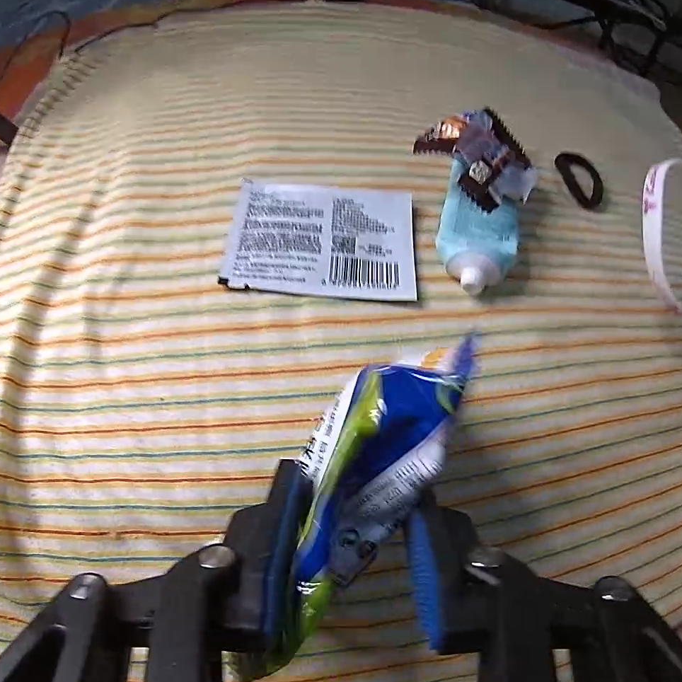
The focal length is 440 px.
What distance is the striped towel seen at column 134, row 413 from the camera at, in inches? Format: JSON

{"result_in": 5.4}

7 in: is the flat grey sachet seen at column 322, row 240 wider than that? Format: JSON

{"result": false}

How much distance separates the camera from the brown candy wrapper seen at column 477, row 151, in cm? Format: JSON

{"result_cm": 16.5}

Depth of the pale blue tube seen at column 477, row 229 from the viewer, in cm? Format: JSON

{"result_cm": 17.1}

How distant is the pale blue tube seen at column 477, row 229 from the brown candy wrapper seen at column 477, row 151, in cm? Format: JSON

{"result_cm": 3.5}

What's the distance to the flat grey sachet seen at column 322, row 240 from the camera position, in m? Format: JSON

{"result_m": 0.176}

